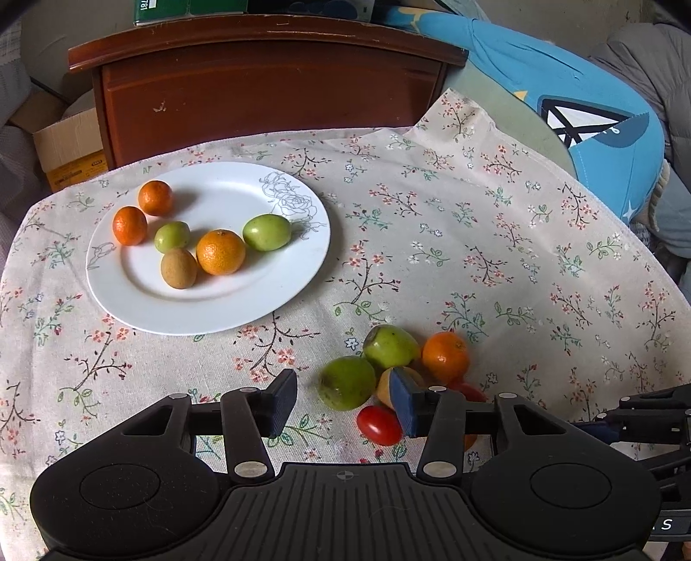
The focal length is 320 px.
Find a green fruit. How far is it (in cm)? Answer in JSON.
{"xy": [346, 380], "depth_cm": 16.8}
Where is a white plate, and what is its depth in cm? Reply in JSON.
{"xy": [219, 193], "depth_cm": 28.1}
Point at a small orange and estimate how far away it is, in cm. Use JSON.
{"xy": [154, 199], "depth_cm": 23.2}
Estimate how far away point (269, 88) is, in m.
0.307
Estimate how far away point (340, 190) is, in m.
0.323
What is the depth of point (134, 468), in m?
0.051
